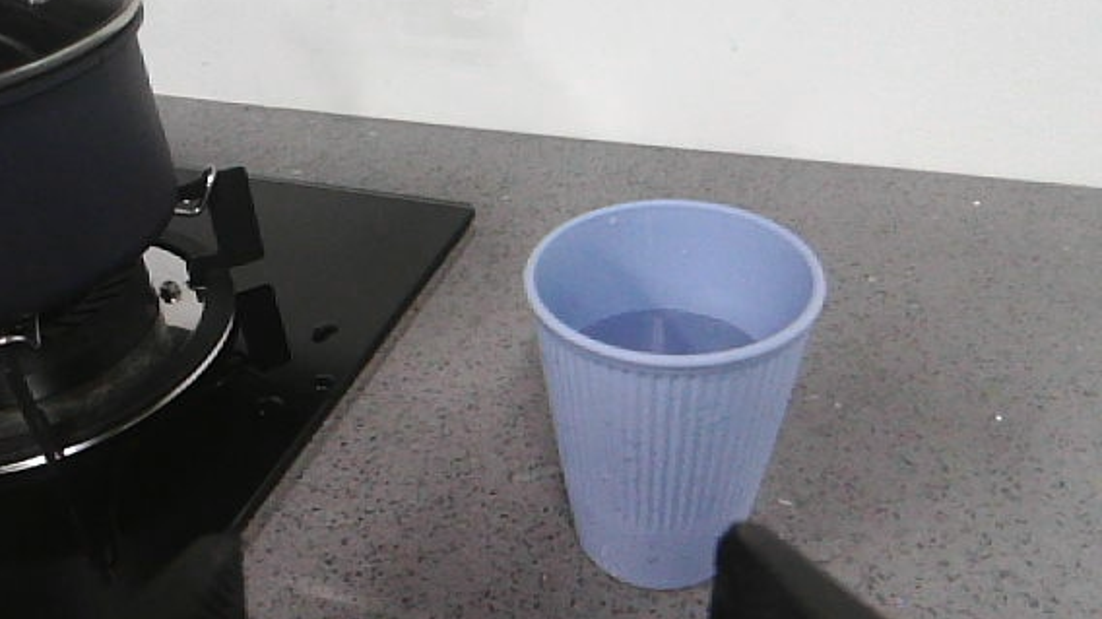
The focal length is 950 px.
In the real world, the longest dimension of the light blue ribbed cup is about 11.9 cm.
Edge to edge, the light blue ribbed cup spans 7.5 cm.
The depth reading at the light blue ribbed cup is 24.4 cm.
